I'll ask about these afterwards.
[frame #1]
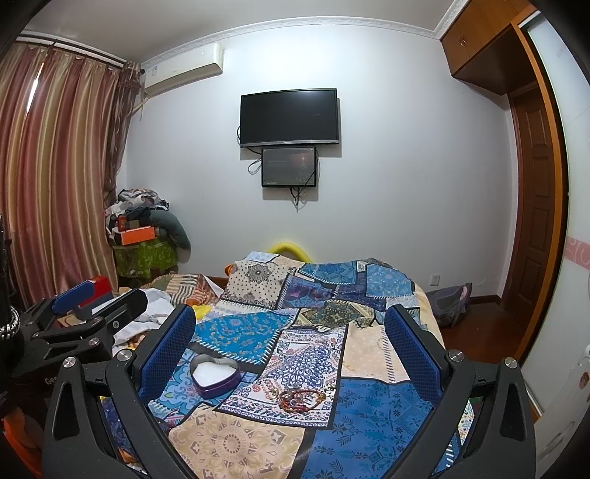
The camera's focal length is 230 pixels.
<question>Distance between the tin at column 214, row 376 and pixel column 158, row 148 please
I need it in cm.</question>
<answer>around 214cm</answer>
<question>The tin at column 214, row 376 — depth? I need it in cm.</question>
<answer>around 37cm</answer>
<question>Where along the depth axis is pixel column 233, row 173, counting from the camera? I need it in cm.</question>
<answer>around 173cm</answer>
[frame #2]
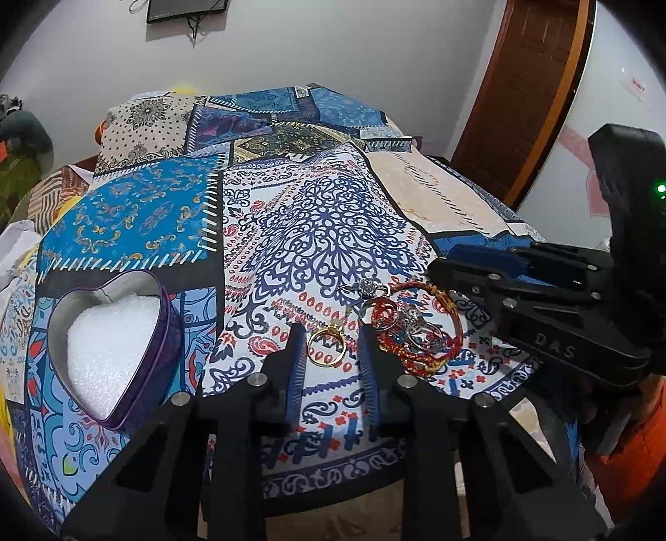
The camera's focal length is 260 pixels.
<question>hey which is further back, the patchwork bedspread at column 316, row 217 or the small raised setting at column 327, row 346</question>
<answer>the patchwork bedspread</answer>
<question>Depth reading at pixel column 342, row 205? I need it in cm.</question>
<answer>around 19cm</answer>
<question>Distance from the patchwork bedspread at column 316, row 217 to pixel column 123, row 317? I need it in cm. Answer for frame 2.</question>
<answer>around 15cm</answer>
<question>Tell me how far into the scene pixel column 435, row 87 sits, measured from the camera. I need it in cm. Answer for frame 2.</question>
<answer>around 145cm</answer>
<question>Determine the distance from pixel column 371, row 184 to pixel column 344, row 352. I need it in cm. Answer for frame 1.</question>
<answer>around 140cm</answer>
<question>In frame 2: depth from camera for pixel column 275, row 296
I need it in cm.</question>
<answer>around 13cm</answer>
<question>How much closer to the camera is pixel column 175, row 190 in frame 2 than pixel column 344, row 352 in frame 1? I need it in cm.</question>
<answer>20cm</answer>
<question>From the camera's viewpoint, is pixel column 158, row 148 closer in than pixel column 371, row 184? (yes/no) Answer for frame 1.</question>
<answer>no</answer>
